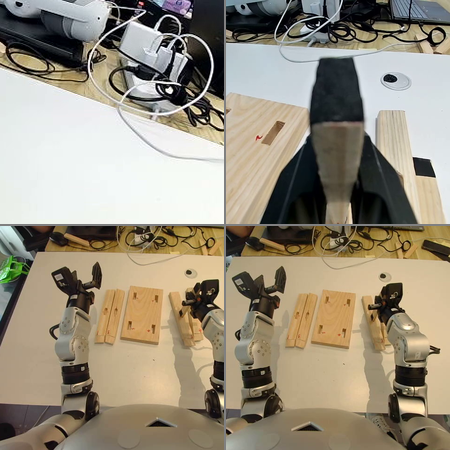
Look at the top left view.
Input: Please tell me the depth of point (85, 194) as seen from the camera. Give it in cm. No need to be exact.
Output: 31 centimeters
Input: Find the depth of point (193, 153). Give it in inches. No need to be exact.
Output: 18 inches
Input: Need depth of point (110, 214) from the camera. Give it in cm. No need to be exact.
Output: 30 centimeters
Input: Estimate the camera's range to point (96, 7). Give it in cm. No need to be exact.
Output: 57 centimeters
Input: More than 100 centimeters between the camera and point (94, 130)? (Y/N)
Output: N
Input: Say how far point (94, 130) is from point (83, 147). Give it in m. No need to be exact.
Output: 0.05 meters
